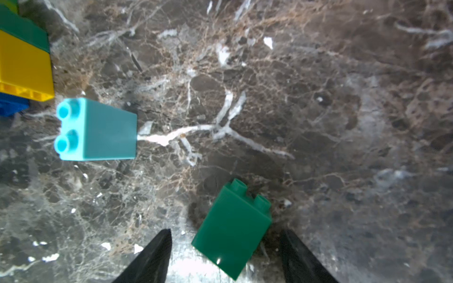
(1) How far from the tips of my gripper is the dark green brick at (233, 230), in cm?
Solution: 0.8 centimetres
